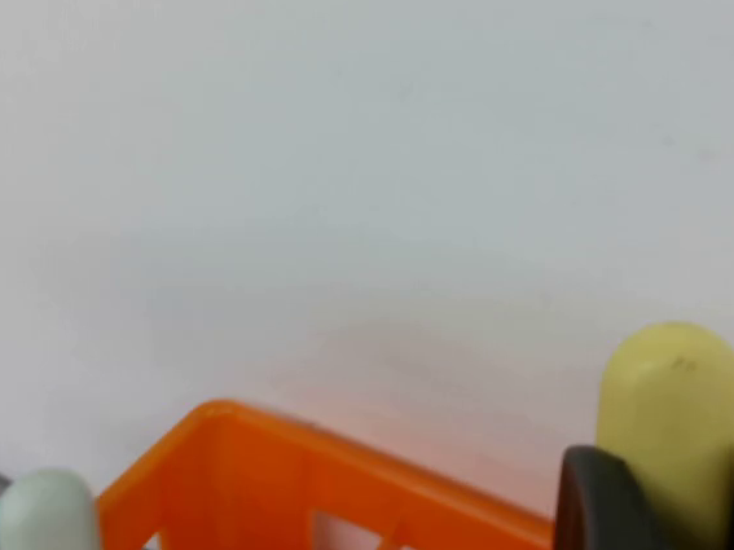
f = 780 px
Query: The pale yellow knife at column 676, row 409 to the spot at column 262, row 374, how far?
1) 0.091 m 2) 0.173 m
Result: 2) 0.173 m
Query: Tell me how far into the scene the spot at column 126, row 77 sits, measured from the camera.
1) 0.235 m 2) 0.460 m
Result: 1) 0.235 m
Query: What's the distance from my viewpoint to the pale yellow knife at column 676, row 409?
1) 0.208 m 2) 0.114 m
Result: 2) 0.114 m
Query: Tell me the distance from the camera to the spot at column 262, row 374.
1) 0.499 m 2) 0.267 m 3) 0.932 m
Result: 2) 0.267 m
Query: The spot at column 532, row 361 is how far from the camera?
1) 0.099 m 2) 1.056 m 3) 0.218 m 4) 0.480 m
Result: 3) 0.218 m
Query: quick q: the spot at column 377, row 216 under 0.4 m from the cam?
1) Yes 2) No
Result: 1) Yes
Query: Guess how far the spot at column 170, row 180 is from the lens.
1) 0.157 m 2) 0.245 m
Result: 2) 0.245 m
